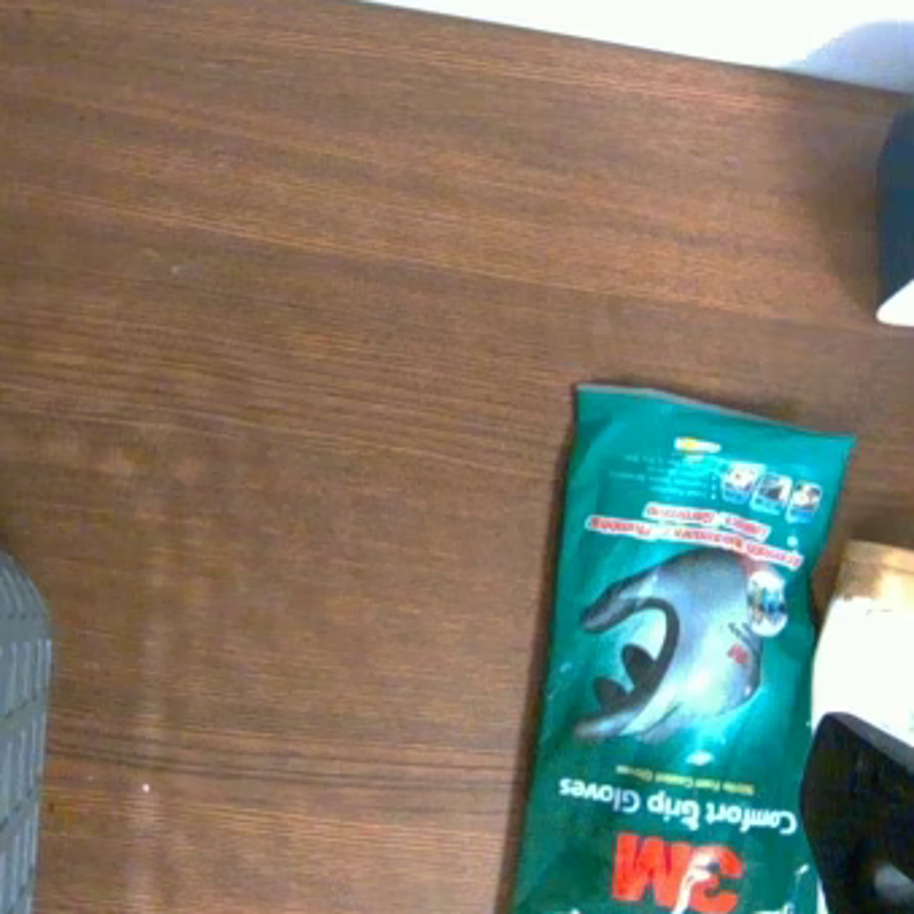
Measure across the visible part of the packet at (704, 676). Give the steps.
Real span: about 12.5 cm
Edge pixels: (550, 663), (808, 686)
Span in the image = sqrt((808 - 550)^2 + (686 - 663)^2) = 259 px
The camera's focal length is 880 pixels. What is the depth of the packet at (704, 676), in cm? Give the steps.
Distance = focal length * real span / span in the image = 880 * 12.5 / 259 = 42.5 cm
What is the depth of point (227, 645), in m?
0.43
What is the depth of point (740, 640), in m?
0.42
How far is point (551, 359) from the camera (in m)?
0.46
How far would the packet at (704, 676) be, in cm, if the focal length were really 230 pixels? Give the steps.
Distance = focal length * real span / span in the image = 230 * 12.5 / 259 = 11.1 cm
